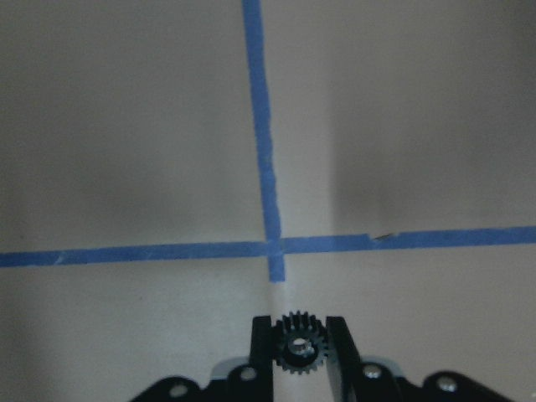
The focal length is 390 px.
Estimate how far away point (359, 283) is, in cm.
22.8
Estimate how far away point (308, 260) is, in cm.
22.9
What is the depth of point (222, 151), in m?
0.22
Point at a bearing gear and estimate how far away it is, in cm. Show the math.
Pixel: (300, 334)
Opposite edges: (276, 343), (327, 341)
Apparent size = √((327 − 276)² + (343 − 341)²) = 51 px
Actual size ≈ 1.8 cm
Depth = focal length × actual size ÷ apparent size = 390 × 1.8 ÷ 51 = 13.8 cm
